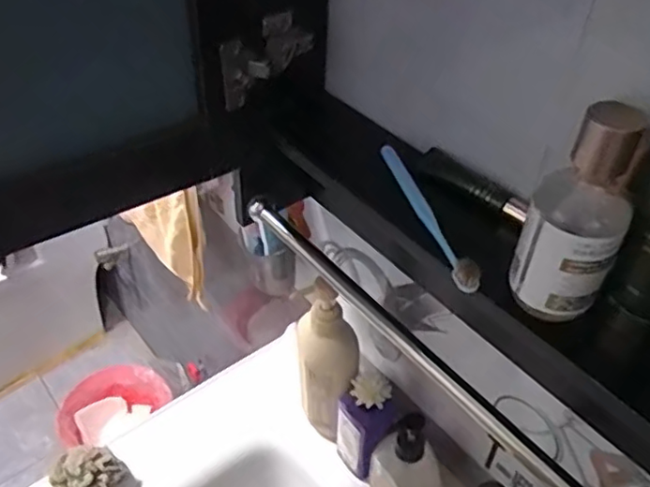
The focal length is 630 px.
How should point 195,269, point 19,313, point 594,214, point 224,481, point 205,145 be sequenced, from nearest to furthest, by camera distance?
point 594,214, point 205,145, point 224,481, point 195,269, point 19,313

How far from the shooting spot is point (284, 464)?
82.1cm

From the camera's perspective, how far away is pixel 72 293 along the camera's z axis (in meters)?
1.644

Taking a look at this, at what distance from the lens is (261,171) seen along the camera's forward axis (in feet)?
2.057

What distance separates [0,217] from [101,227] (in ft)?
3.249

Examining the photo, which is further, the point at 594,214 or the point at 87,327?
the point at 87,327

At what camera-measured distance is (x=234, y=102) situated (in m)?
0.540

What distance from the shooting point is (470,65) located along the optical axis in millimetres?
507

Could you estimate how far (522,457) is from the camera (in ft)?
2.168

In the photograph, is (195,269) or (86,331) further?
(86,331)

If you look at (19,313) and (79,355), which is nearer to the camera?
(19,313)

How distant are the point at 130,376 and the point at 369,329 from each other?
33.59 inches

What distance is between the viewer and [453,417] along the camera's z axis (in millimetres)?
727

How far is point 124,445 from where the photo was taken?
81.8 cm

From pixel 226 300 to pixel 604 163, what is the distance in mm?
1435

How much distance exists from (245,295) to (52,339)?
21.31 inches

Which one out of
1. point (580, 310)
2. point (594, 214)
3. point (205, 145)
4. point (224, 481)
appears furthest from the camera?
point (224, 481)

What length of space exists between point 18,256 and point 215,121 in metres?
1.114

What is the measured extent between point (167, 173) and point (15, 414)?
1394mm

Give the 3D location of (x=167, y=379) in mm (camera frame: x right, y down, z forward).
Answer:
(-381, 330, 1512)

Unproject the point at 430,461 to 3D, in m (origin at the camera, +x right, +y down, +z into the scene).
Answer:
(0.113, 0.234, 0.675)

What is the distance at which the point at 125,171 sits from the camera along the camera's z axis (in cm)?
50.9

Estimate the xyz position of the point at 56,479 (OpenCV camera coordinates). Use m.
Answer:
(-0.320, 0.283, 0.746)
